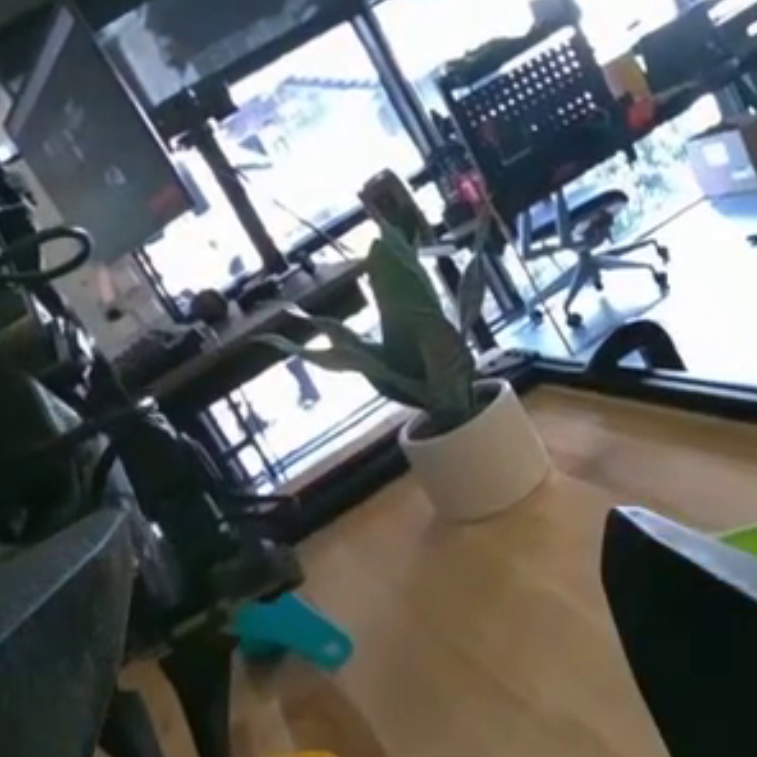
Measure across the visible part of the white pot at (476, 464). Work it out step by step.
True size ≈ 9.3 cm
Edge pixels: (421, 483), (530, 426)
Size in the image = √((530 - 421)² + (483 - 426)²) = 123 px
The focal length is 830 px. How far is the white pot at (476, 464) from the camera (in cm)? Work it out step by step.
Depth = focal length · true size / size in the image = 830 · 9.3 / 123 = 62.8 cm
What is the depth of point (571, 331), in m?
3.665
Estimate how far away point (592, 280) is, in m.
3.812
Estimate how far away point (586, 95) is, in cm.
241.8
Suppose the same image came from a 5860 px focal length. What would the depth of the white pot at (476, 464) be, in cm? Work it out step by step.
Depth = focal length · true size / size in the image = 5860 · 9.3 / 123 = 443.1 cm
